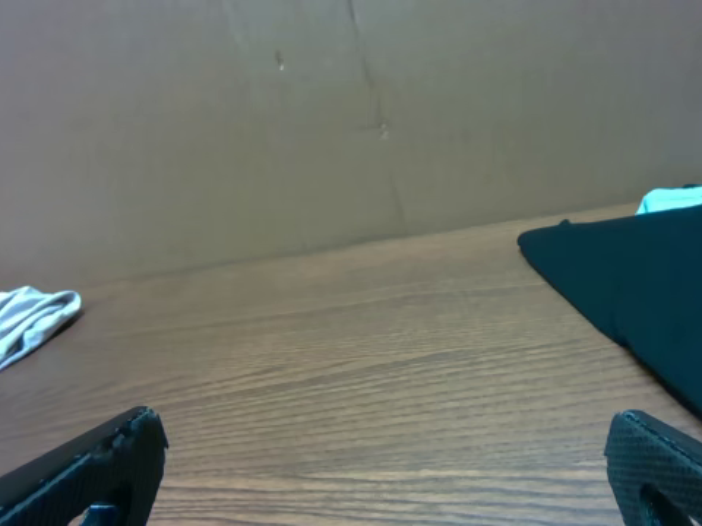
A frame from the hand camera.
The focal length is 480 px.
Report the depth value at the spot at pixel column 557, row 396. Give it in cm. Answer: 32.4 cm
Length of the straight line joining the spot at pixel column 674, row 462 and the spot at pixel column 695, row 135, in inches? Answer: 23.9 in
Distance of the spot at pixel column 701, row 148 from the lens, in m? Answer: 0.532 m
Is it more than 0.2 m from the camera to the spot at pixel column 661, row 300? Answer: Yes
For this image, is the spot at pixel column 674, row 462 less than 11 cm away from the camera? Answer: Yes
